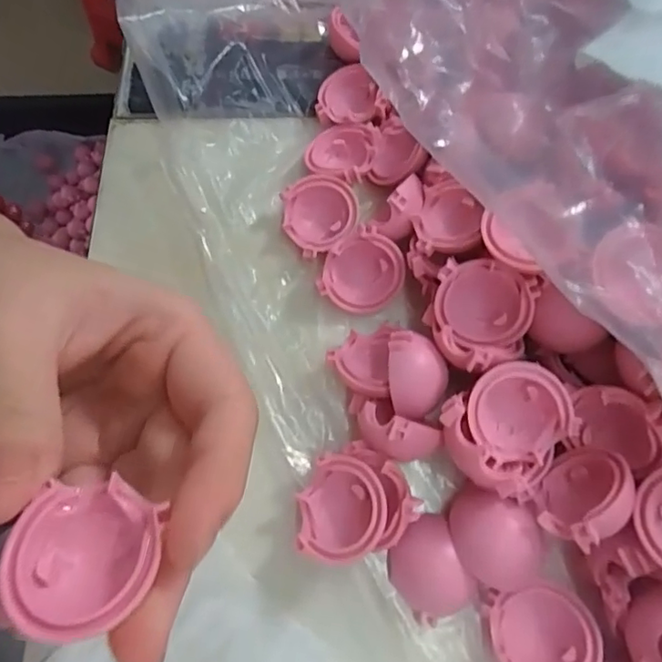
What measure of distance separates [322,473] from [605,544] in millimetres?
84

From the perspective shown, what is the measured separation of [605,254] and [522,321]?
33mm

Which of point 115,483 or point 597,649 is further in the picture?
point 597,649

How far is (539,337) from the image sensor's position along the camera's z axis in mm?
192

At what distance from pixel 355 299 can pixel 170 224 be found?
3.15 inches

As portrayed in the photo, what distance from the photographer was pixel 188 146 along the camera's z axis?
22.9 cm

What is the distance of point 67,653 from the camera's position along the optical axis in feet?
0.611

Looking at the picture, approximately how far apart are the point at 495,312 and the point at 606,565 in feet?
0.258

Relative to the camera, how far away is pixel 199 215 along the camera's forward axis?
0.735 feet

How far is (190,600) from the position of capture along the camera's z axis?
190mm

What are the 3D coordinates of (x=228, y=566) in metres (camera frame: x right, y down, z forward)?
(-0.034, 0.074, 0.195)

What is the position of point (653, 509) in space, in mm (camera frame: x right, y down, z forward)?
(90, 48, 173)

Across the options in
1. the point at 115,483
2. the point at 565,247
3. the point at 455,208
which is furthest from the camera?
the point at 455,208

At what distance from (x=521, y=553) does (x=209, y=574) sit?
0.096 m

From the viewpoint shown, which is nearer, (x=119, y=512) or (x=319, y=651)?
(x=119, y=512)

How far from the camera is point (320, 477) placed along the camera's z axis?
0.191 metres

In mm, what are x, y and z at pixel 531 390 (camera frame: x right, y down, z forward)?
(59, 16, 179)

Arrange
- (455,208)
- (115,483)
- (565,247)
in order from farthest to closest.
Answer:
(455,208) > (565,247) > (115,483)

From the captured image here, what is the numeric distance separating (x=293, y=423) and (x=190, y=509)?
0.089m

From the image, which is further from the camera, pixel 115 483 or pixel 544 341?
pixel 544 341

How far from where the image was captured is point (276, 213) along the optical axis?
22.8 centimetres

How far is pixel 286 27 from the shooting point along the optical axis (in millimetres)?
255

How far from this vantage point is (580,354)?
196mm
